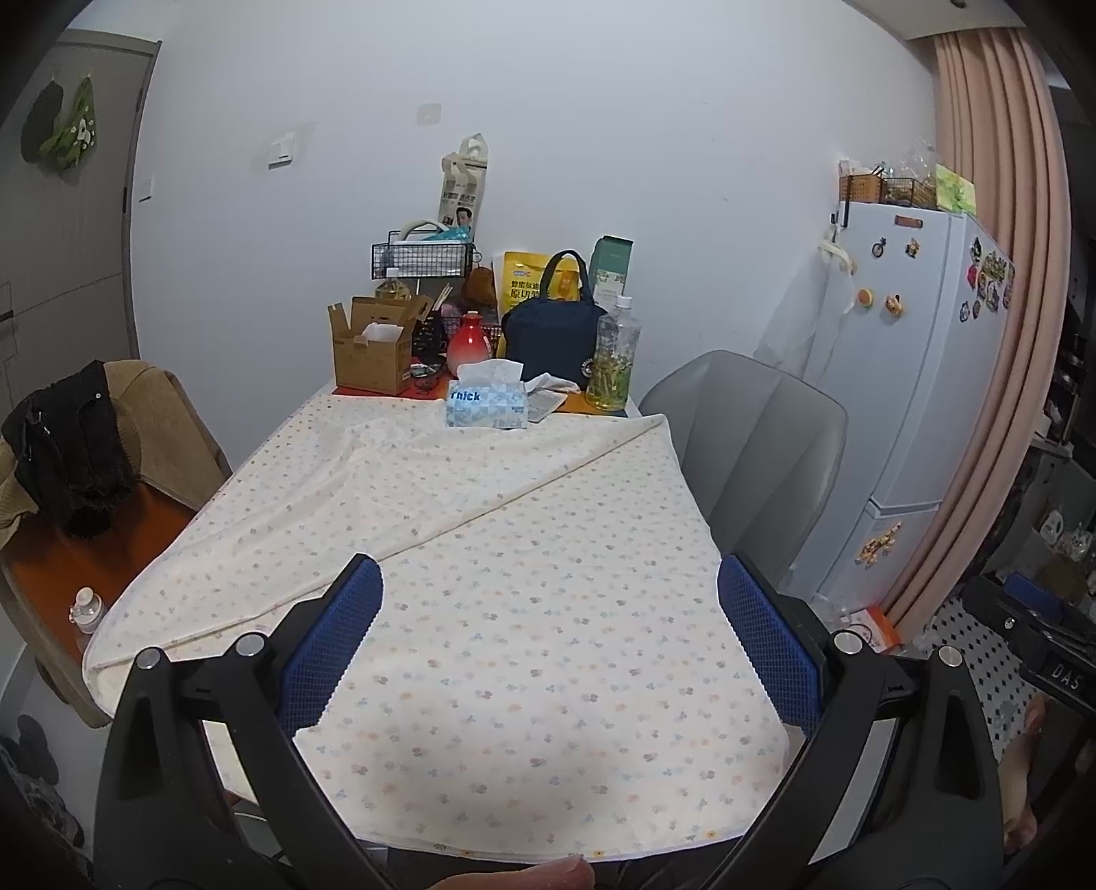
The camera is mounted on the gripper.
Sanity check: how long is the tissue box at (500, 406) really? Give it in m. Roughly is fine.
Answer:
0.13
Is the tissue box at (500, 406)'s width bigger than 0.11 metres?
Answer:
no
Compute the norm of the vector from the tissue box at (500, 406) to the cardboard box at (370, 365). Give it in m. Roughly is fine.
Answer:
0.30
